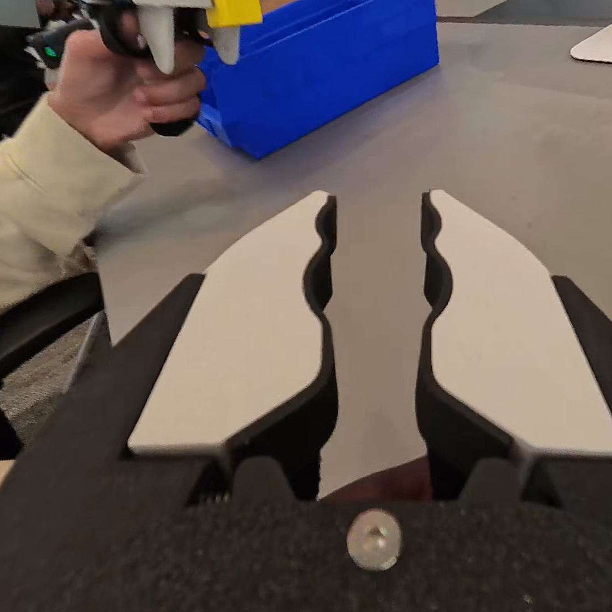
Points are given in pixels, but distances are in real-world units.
measured distance the point at (581, 179) to the point at (577, 43):
27.3 cm.
distance camera to the point at (573, 87):
35.0 cm.
camera range to the point at (159, 359):
8.2 cm.
the point at (531, 169) z-depth:
29.3 cm.
the point at (159, 359)–the point at (531, 169) distance:
30.2 cm.
distance camera to the point at (577, 43):
41.0 cm.
